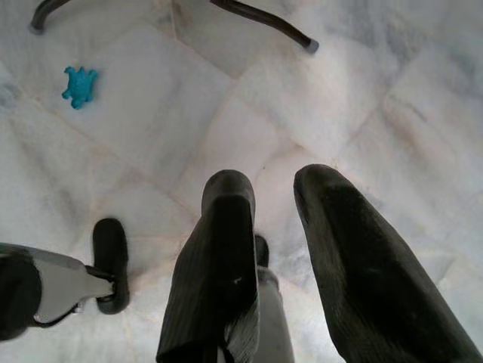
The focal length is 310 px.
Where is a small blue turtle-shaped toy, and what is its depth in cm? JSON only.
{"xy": [81, 81], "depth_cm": 66.6}
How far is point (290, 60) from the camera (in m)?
0.68
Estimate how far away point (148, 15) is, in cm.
69.5
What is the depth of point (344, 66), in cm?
67.4
